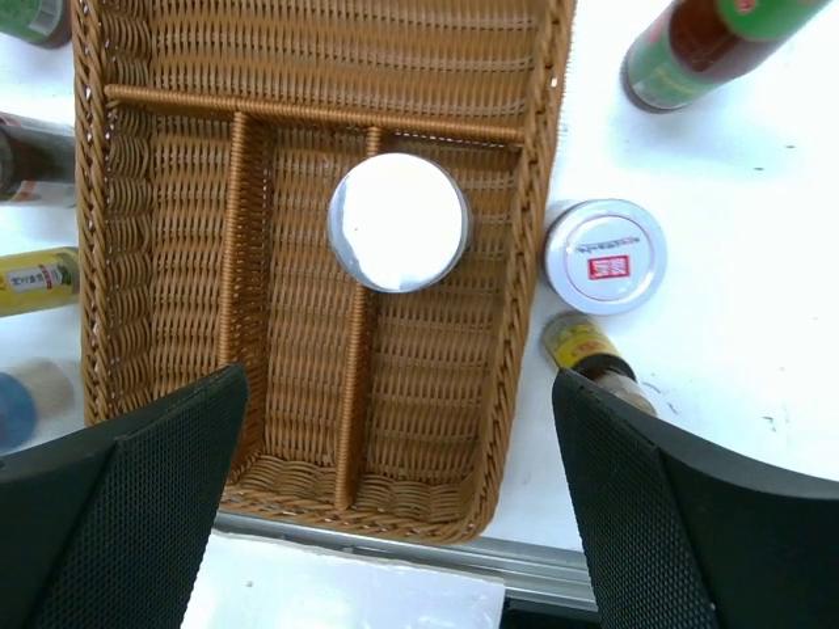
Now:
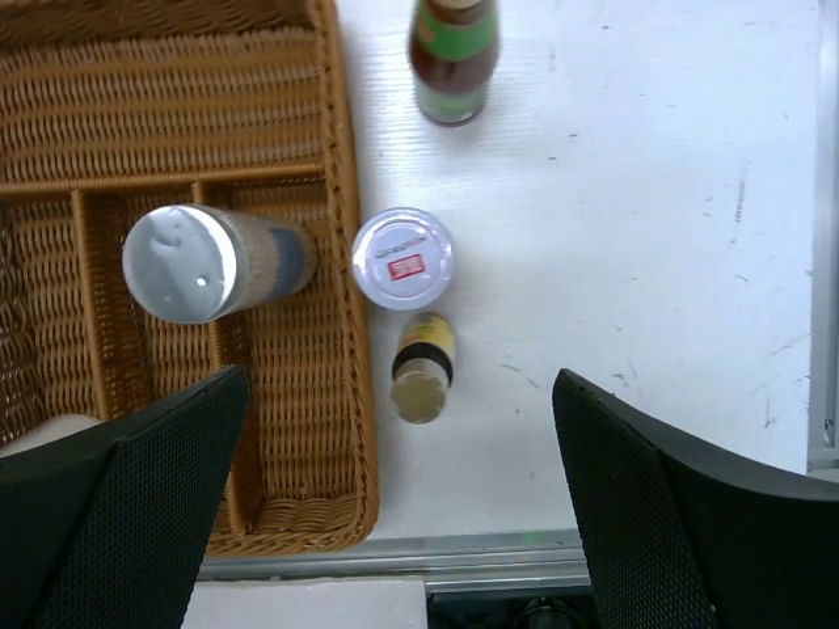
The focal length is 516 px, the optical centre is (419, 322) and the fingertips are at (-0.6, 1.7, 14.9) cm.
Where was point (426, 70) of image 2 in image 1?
[703, 42]
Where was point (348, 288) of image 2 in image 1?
[520, 274]
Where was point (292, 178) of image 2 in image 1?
[480, 141]
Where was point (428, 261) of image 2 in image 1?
[635, 266]
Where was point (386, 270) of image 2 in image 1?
[585, 266]
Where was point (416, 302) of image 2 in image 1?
[607, 307]
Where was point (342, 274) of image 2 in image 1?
[517, 257]
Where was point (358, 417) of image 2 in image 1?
[496, 413]
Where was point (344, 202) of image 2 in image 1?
[539, 178]
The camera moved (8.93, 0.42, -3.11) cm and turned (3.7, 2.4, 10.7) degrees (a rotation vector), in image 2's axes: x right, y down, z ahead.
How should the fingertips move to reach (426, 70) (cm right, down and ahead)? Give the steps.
Match in image 1: (703, 42)
Lens distortion: small
Corrected for the turn = (703, 42) rotated by (-3.7, -2.4, -10.7) degrees = (616, 46)
Parallax in x = 616 - 426 = 190 px
Pixels from centre = 616 - 419 = 197 px
Depth = (focal length · move right - pixels from centre · move ahead) / parallax = (516 · 8.93 - 197 · (-3.11)) / 190 = (4607.88 - (-612.67)) / 190 = 5220.55 / 190 = 27.5 cm
Right of the camera ≈ 0.4 cm
Down from the camera ≈ -13.6 cm
From the fingertips = (right, down, depth) - fingertips = (0.4, -13.6, 27.5) - (-0.6, 1.7, 14.9) = (1.0, -15.3, 12.6) cm
Between the fingers? no
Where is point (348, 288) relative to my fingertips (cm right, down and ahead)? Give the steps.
Match in image 1: (520, 274)
Lens distortion: small
Corrected for the turn = (520, 274) rotated by (-3.7, -2.4, -10.7) degrees = (490, 292)
Parallax in x = 490 - 348 = 142 px
Pixels from centre = 490 - 419 = 71 px
Depth = (focal length · move right - pixels from centre · move ahead) / parallax = (516 · 8.93 - 71 · (-3.11)) / 142 = (4607.88 - (-220.81)) / 142 = 4828.69 / 142 = 34.0 cm
Right of the camera = (x - centre x) · depth / focal length = (348 - 419) · 34.0 / 516 = -4.7 cm
Down from the camera = (y - centre y) · depth / focal length = (288 - 322) · 34.0 / 516 = -2.2 cm
From the fingertips = (right, down, depth) - fingertips = (-4.7, -2.2, 34.0) - (-0.6, 1.7, 14.9) = (-4.1, -3.9, 19.1) cm
Between the fingers? no
